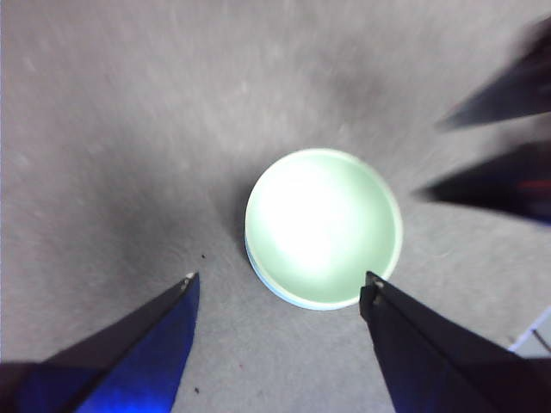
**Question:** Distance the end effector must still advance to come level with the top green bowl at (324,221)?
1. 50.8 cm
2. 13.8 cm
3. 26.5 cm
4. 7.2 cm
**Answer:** 3

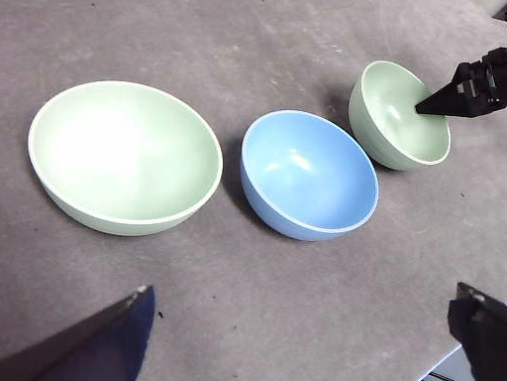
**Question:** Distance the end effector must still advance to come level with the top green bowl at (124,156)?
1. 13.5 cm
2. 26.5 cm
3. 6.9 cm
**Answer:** 2

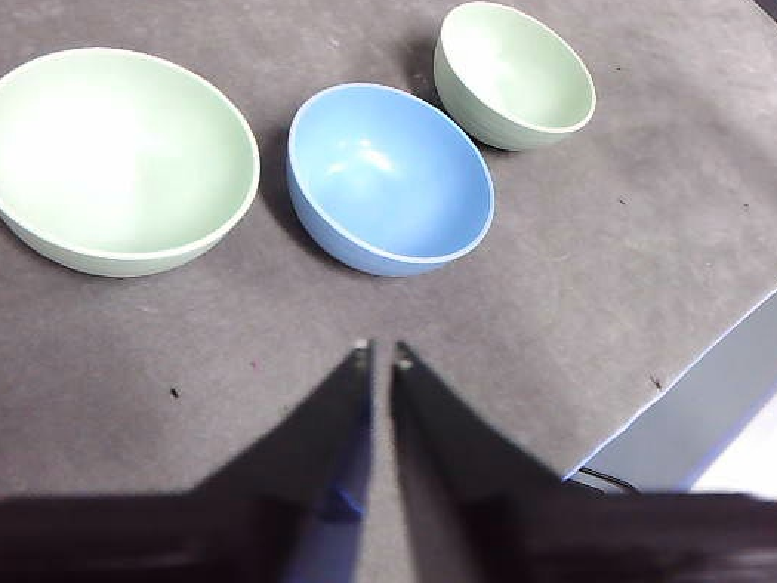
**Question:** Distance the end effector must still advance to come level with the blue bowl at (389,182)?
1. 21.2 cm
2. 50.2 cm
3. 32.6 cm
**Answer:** 3

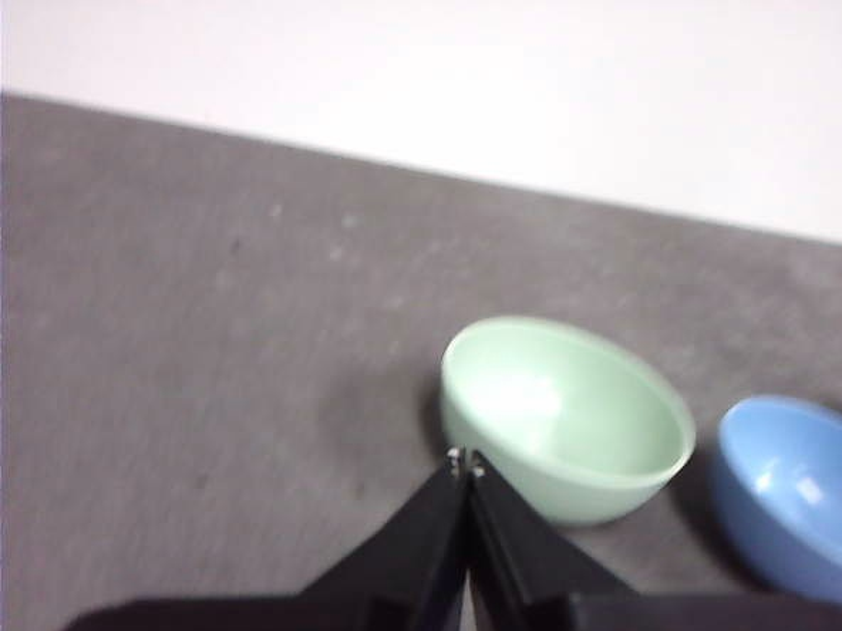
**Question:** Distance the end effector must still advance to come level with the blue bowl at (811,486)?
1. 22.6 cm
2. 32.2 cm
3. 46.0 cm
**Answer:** 1

